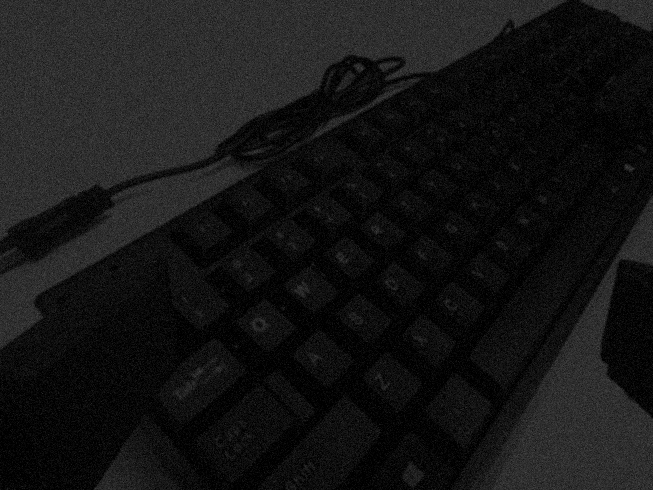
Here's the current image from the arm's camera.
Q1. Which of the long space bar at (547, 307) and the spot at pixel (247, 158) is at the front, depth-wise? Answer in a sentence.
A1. The long space bar at (547, 307) is in front.

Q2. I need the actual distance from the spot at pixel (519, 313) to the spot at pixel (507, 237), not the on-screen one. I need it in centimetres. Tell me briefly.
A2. Straight line: 3.4 centimetres.

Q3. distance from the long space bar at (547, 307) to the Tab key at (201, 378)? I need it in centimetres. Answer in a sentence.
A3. That's roughly 11.9 centimetres.

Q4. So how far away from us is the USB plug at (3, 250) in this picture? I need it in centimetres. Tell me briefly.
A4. Maybe 15.7 centimetres.

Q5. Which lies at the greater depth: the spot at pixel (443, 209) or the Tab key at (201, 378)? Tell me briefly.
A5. the spot at pixel (443, 209)

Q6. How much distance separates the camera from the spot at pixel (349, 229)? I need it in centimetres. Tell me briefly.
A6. Close to 16.7 centimetres.

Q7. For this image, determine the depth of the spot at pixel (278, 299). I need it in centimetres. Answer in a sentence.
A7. That's 14.5 centimetres.

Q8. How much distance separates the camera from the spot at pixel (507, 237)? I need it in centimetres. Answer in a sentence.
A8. It's 17.1 centimetres away.

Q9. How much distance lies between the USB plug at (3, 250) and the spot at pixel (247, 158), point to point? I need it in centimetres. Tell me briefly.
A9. 9.8 centimetres or so.

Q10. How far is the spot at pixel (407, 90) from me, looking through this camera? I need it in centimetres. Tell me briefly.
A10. Close to 23.2 centimetres.

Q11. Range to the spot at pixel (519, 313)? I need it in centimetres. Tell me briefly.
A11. About 15.1 centimetres from the camera.

